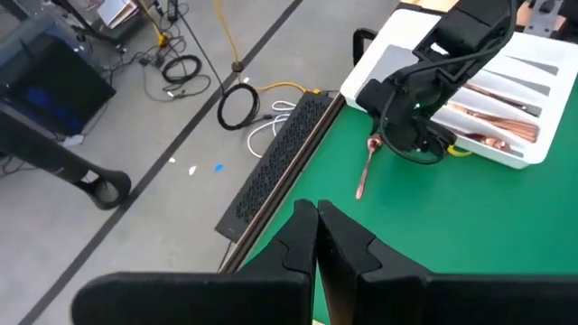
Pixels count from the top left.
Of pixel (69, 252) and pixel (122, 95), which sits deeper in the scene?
Pixel (122, 95)
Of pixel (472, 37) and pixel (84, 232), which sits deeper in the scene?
Pixel (84, 232)
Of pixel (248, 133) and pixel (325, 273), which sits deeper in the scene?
Pixel (248, 133)
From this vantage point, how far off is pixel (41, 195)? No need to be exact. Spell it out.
One hundred eighty-five centimetres
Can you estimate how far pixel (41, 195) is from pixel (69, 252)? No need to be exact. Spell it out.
Fifty-two centimetres
